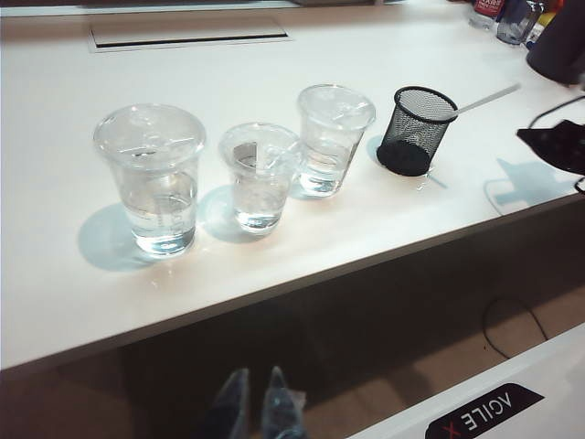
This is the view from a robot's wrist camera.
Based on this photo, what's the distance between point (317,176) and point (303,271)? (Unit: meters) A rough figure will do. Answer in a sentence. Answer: A straight line from point (317,176) to point (303,271) would be 0.13 metres long.
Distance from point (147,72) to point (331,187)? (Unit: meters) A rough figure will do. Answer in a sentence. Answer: The segment joining point (331,187) and point (147,72) has a length of 0.39 metres.
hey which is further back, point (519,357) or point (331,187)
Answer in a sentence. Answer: As for point (519,357) and point (331,187), the farther away is point (331,187).
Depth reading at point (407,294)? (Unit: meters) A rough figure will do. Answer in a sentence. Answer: Judging by eye, point (407,294) is 1.38 metres from the camera.
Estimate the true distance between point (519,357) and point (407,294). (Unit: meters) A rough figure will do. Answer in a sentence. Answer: Measured in 3D, the distance from point (519,357) to point (407,294) is 0.97 metres.
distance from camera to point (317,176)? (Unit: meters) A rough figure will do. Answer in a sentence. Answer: The camera sees point (317,176) at a depth of 0.54 metres.
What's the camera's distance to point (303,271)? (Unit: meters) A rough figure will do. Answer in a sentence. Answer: Point (303,271) appears at a camera distance of 0.48 metres.
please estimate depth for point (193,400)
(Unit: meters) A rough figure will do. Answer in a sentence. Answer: The picture puts point (193,400) at a depth of 1.07 metres.
